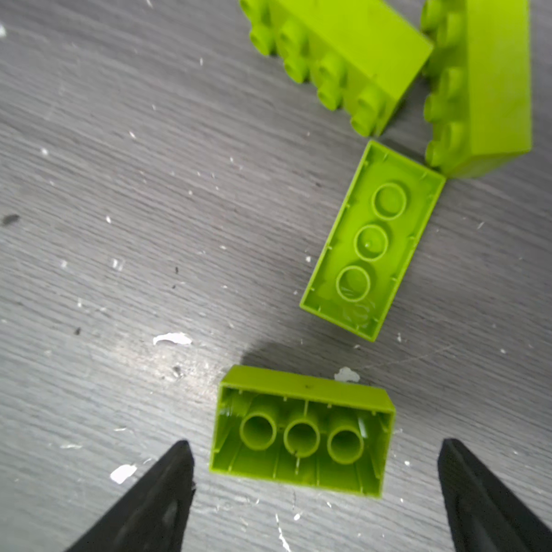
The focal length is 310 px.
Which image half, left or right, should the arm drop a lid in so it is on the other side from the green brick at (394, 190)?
Left.
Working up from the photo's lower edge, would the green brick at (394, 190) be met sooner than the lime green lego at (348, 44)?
Yes.
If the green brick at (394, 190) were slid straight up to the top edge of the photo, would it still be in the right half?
Yes.
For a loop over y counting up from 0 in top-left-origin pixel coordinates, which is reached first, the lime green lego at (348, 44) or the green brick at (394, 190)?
The lime green lego.
